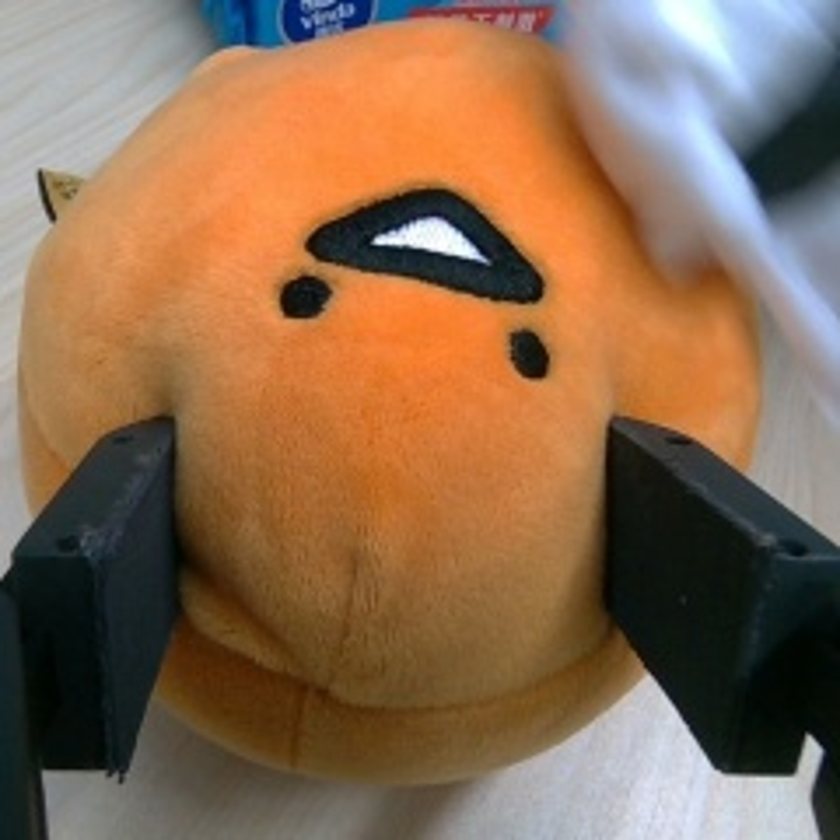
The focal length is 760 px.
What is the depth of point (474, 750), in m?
0.085
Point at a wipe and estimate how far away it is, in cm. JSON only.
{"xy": [698, 159], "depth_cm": 9.0}
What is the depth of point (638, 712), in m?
0.150
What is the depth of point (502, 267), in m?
0.086
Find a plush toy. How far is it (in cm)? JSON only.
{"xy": [386, 435], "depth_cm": 7.6}
